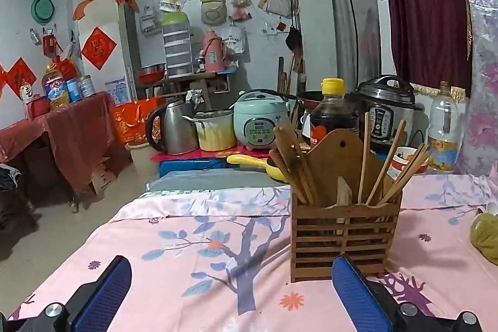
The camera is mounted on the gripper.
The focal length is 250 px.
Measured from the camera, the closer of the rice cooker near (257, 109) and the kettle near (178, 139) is the rice cooker.
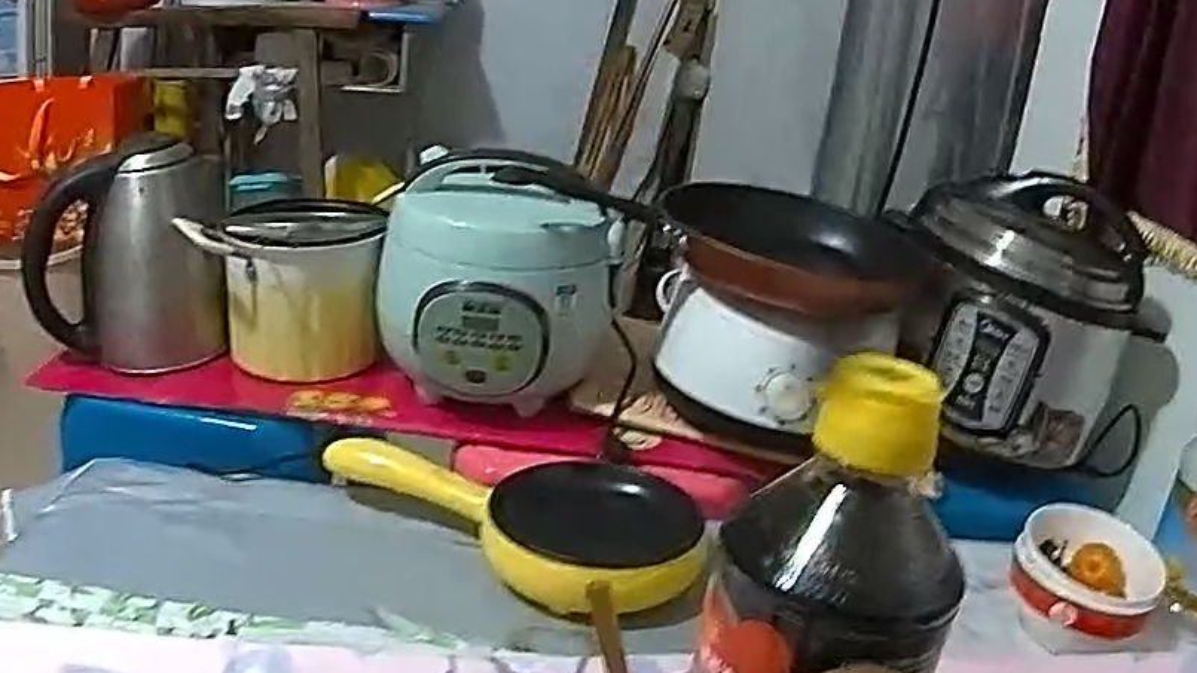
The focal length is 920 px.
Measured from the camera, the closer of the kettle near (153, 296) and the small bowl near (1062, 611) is the small bowl.
